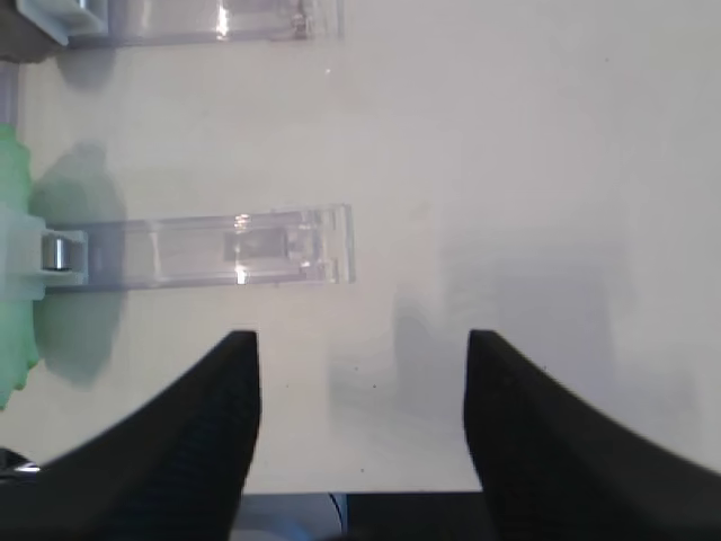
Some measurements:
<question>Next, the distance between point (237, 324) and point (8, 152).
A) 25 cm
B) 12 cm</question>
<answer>B)</answer>
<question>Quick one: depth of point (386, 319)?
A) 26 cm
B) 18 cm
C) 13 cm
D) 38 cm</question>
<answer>A)</answer>
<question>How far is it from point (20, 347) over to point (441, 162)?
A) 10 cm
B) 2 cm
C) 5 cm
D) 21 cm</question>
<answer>D)</answer>
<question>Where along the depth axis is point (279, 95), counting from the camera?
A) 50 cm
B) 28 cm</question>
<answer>B)</answer>
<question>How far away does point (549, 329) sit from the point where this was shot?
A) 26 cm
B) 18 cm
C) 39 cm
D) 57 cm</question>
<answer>A)</answer>
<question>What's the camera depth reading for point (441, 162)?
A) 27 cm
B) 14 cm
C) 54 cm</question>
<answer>A)</answer>
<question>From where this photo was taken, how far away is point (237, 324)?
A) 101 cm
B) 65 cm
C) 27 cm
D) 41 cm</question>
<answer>C)</answer>
